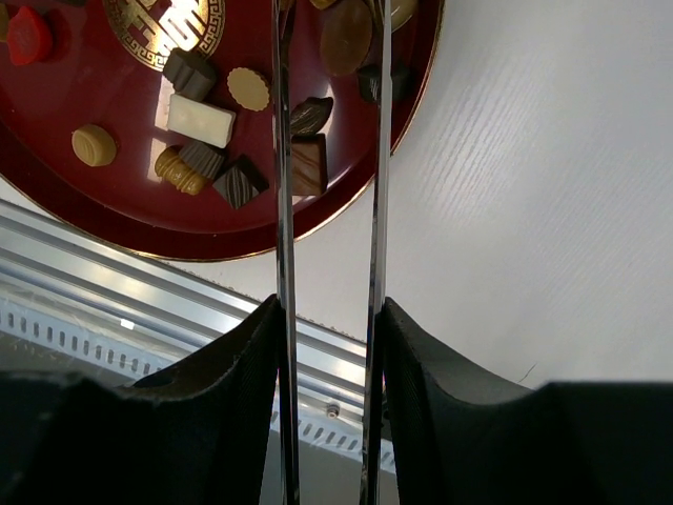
[request] What's the depth to the surface at (257, 463)? No need to be exact.
[reply] The camera is 9 cm from the surface at (257, 463).
[request] Need to know the nearer one: the surface at (490, 248) or the surface at (76, 347).
[reply] The surface at (490, 248), by the look of it.
[request] Range to the surface at (457, 274)? No need to be exact.
[reply] Looks like 29 cm.
[request] Check whether the distance from the camera to the surface at (346, 64) is below 50 cm.
[reply] Yes
